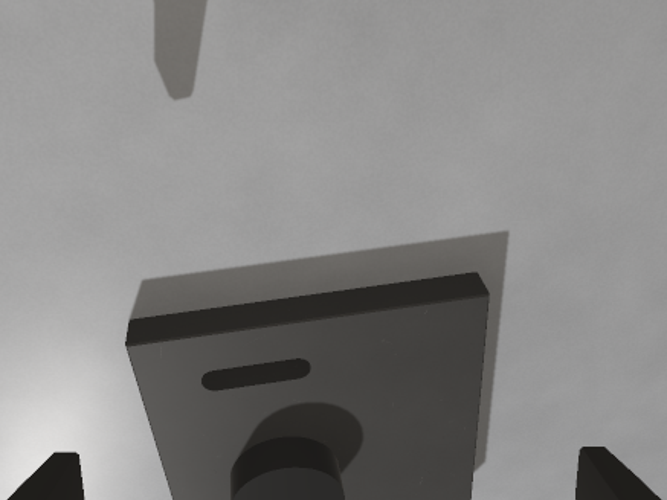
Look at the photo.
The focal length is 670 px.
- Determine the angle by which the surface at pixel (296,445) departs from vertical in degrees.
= 0
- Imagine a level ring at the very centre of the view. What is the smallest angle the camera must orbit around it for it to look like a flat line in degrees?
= 55
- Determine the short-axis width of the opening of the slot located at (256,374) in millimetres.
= 8
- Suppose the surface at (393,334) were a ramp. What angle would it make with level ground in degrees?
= 0
